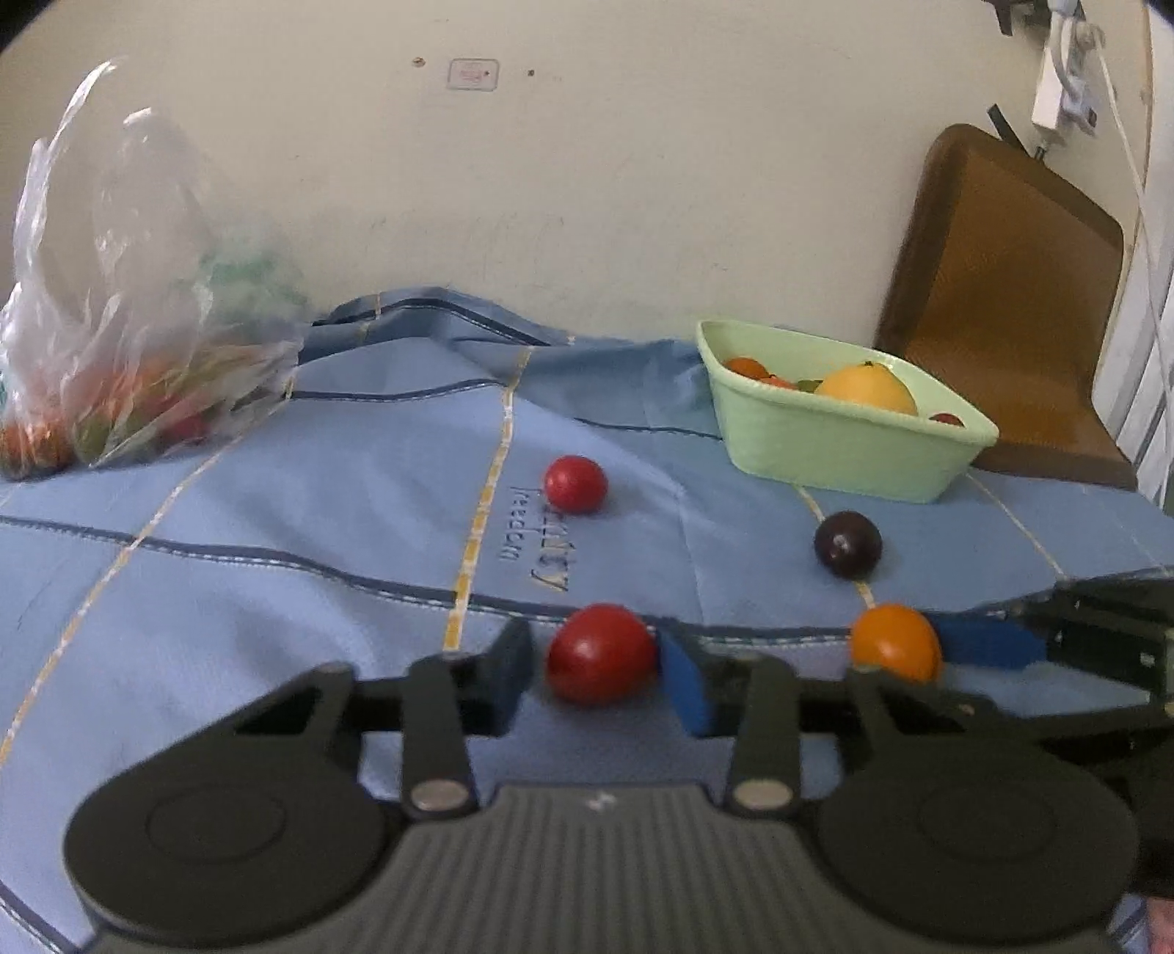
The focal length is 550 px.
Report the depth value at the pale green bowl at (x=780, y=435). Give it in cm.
25.7 cm

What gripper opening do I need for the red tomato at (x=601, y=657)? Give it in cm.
3.1 cm

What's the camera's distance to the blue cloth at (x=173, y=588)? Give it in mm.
160 mm

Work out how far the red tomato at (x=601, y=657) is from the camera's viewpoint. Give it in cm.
14.1 cm

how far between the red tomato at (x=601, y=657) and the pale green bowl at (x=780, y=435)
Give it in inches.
6.4 in

